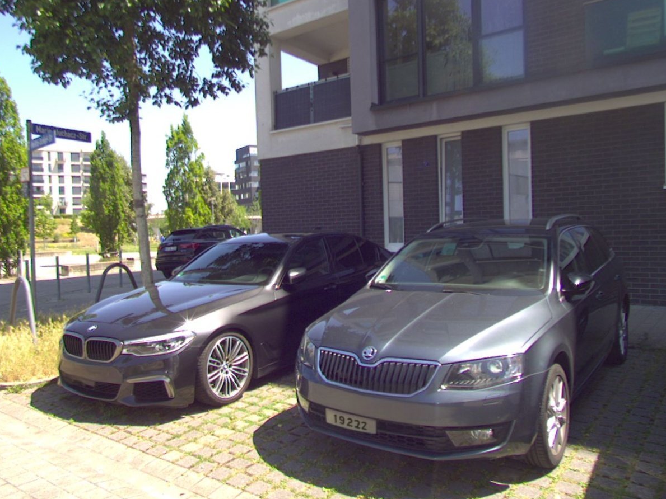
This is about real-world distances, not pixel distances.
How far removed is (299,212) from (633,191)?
667 cm

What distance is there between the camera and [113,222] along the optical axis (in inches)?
1163

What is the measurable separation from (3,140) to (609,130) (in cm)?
1870

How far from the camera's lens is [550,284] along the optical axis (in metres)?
4.00

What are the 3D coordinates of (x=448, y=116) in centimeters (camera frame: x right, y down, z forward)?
(204, -233, 1013)

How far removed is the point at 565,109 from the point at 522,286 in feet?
15.9

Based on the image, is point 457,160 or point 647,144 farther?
point 457,160

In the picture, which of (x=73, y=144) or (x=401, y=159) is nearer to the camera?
(x=73, y=144)

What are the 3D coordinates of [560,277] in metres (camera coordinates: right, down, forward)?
(1.94, 0.23, 4.96)

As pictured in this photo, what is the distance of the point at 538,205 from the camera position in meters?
9.88

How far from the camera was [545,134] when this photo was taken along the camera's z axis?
9.80 metres

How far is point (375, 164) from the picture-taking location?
11723 mm

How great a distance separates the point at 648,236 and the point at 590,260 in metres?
3.85

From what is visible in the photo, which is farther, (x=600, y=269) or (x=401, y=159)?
(x=401, y=159)

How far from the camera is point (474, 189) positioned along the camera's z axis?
10.5 metres

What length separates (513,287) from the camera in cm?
609

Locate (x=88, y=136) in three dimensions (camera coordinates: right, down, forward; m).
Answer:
(-3.53, -1.59, 7.81)

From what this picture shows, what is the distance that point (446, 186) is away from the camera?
11066mm

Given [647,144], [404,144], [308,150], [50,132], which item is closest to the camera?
[50,132]

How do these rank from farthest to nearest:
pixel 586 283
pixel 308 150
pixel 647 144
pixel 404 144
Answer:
1. pixel 308 150
2. pixel 404 144
3. pixel 647 144
4. pixel 586 283

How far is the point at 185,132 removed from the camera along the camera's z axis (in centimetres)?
2718

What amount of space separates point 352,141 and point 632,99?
5.16 meters

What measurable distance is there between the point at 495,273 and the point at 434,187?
5650mm
